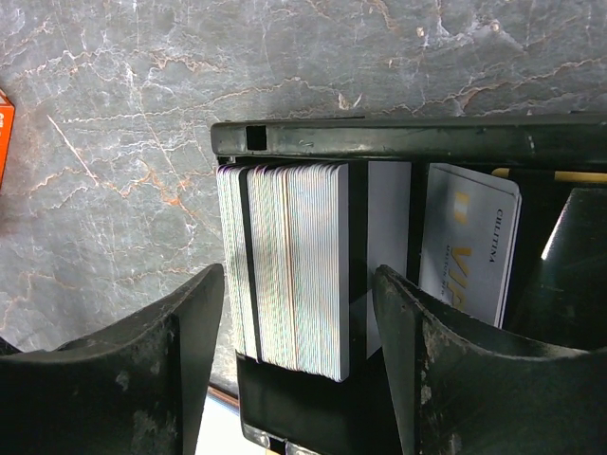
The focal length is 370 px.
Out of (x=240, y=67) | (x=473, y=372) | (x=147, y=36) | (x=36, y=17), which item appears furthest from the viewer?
(x=36, y=17)

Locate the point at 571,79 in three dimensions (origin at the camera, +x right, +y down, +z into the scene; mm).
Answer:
(96, -53, 130)

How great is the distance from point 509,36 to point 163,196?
0.678 feet

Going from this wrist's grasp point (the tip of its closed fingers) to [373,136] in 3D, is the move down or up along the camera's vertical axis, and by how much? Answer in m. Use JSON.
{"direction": "up", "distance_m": 0.042}

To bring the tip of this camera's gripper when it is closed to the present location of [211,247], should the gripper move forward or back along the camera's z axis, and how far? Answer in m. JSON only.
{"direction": "forward", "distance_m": 0.087}

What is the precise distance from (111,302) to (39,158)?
0.133m

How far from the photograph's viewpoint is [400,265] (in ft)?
0.519

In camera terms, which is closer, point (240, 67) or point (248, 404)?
point (248, 404)

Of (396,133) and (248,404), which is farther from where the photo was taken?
(248,404)

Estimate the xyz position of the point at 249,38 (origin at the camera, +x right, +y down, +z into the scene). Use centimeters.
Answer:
(-2.6, -9.5, 18.5)

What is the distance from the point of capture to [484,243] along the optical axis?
0.119 m

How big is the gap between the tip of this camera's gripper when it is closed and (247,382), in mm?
54

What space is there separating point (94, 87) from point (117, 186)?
67 millimetres

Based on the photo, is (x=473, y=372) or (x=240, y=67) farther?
(x=240, y=67)

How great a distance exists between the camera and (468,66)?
0.144m

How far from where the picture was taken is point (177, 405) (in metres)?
0.095

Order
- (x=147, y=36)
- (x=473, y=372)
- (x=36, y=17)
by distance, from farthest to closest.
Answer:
1. (x=36, y=17)
2. (x=147, y=36)
3. (x=473, y=372)

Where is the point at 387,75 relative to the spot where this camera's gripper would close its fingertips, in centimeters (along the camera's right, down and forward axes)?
(3.9, -8.4, 0.9)

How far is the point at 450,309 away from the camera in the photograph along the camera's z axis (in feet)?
0.319

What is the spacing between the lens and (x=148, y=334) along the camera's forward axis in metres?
0.082

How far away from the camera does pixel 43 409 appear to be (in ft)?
0.166

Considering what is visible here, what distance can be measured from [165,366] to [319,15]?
0.511ft

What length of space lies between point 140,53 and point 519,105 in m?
0.205

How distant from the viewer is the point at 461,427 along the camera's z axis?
0.235ft

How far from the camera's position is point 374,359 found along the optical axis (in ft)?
0.520

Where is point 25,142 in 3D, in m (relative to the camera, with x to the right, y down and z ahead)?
(-0.230, -0.072, 0.306)
